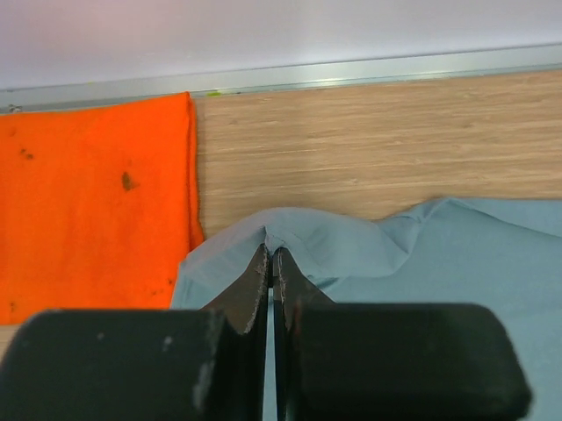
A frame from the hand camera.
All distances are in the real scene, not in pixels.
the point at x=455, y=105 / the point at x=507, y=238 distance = 0.136 m
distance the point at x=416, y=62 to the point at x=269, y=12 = 0.162 m
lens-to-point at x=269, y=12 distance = 0.304 m
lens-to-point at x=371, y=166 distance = 0.335 m
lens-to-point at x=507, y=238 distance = 0.311 m
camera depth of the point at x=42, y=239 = 0.331 m
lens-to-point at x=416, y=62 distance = 0.356 m
